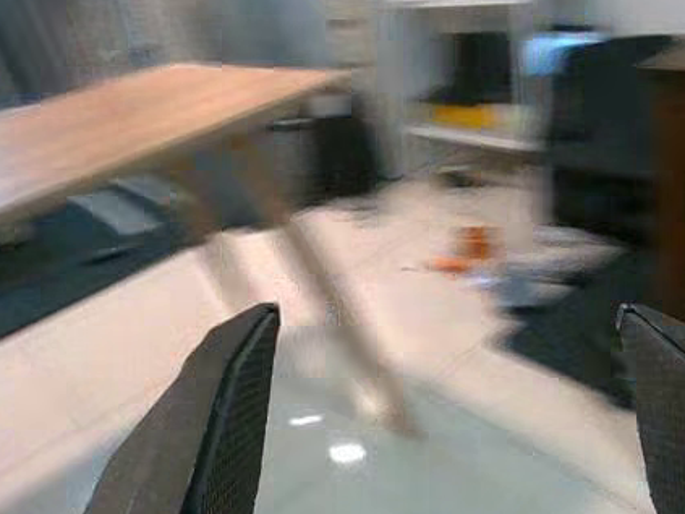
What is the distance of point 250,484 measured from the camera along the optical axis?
0.301 ft

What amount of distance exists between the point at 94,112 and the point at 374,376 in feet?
1.895

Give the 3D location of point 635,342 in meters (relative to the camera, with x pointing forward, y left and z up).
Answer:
(0.102, -0.047, -0.014)

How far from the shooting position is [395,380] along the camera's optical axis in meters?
1.251

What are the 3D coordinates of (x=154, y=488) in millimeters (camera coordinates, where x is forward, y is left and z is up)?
(72, 20, -25)

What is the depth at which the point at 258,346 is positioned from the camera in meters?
0.097

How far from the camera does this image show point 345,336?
1.010 m

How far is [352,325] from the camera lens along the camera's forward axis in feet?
3.296

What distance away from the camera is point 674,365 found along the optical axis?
0.287 ft

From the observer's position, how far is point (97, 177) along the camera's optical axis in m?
0.740

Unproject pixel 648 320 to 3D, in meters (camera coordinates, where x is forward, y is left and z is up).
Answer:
(0.098, -0.047, -0.010)

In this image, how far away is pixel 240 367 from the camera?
87 millimetres

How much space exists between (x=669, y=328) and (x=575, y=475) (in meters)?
0.973

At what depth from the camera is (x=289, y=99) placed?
844 millimetres
